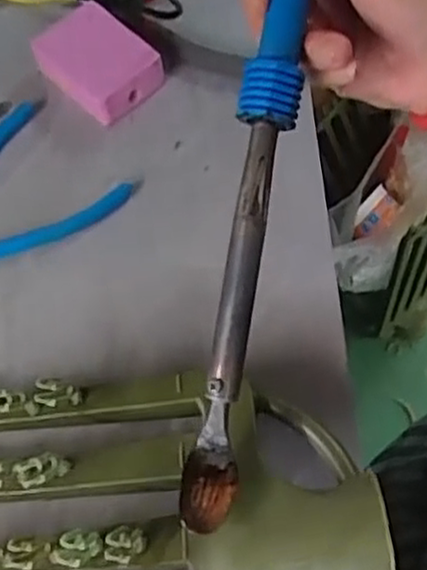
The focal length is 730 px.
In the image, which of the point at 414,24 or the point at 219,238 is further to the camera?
the point at 219,238

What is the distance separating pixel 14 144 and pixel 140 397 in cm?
20.4

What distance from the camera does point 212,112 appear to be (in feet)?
1.60

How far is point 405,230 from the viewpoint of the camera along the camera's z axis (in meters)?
0.91

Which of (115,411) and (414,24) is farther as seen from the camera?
(115,411)

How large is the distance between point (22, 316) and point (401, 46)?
0.26 metres

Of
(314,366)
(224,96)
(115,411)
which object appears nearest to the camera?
(115,411)

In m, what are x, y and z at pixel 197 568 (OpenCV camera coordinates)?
(-0.007, 0.122, 0.313)

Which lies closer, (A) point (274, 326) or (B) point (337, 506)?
(B) point (337, 506)

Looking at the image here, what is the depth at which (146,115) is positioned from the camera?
49.4 cm

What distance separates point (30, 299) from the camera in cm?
43.6

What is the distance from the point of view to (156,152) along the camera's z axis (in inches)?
18.94

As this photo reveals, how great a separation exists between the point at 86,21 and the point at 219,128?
0.401 feet

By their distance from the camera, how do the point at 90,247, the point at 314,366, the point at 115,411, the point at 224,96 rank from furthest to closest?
the point at 224,96
the point at 90,247
the point at 314,366
the point at 115,411

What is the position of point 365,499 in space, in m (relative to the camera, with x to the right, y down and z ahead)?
(0.065, 0.093, 0.310)

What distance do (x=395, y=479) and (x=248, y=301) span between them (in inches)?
8.72

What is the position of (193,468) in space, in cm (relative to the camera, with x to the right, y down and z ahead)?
(-0.9, 8.0, 31.9)

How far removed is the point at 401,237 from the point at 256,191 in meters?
0.64

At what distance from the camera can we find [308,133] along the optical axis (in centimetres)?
39.7

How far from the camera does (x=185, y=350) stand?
42.7cm

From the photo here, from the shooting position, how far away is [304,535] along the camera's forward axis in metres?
0.30

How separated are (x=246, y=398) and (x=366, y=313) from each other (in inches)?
35.39

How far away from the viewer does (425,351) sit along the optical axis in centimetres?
119.5
